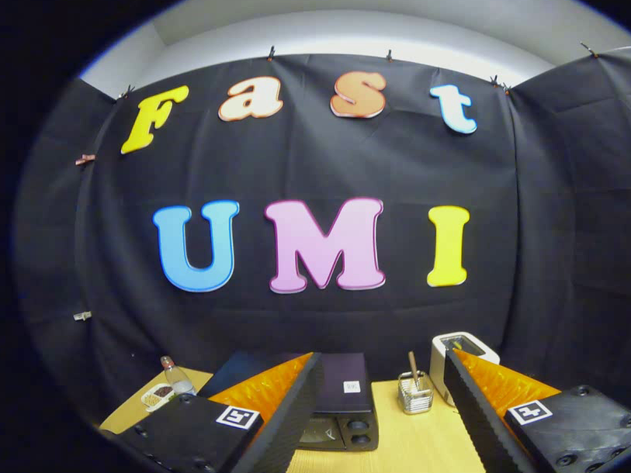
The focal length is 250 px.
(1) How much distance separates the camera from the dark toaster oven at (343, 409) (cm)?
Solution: 30.8cm
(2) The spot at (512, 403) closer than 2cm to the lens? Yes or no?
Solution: no
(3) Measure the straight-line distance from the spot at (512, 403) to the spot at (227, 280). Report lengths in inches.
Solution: 31.5in
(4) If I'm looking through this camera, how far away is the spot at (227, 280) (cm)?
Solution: 76.7cm
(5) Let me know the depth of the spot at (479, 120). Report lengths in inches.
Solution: 30.6in
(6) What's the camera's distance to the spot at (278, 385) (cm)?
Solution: 10.3cm
